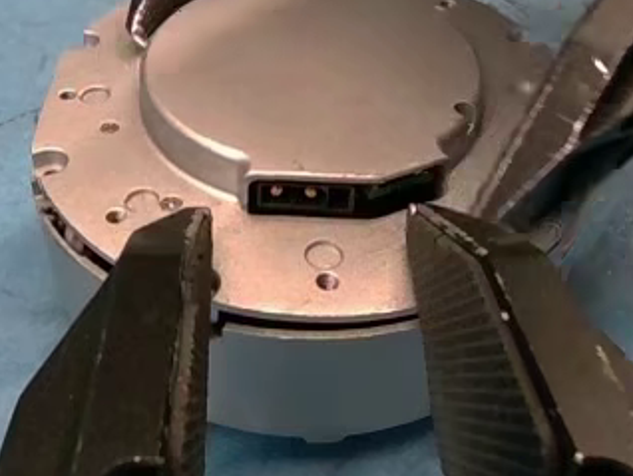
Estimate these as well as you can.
**Question:** the camera and the motor housing at pixel (x=303, y=379) less than 18 centimeters apart? Answer in JSON.
**Answer:** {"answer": true}

**Question:** Less than 20 centimeters between the lens and the point at (x=315, y=26)? Answer in JSON.
**Answer:** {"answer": true}

**Question:** Pick the farther one: the point at (x=255, y=315) or the point at (x=307, y=459). Answer in JSON.
**Answer:** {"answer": "point at (x=307, y=459)"}

**Question:** Who's farther from the camera here, the point at (x=122, y=457) or the point at (x=345, y=459)? Answer in JSON.
**Answer:** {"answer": "point at (x=345, y=459)"}

**Question:** If you stretched a string from the motor housing at pixel (x=303, y=379) straight to the point at (x=255, y=315), how long would it be? I need it in centimeters. Round it. Answer in JSON.
**Answer:** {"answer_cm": 1}

**Question:** I need to know: is the point at (x=600, y=116) over 4 centimeters from the camera? Answer in JSON.
**Answer:** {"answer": true}

**Question:** Judge whether the point at (x=293, y=144) lies more than 18 centimeters away from the camera. Answer in JSON.
**Answer:** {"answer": false}

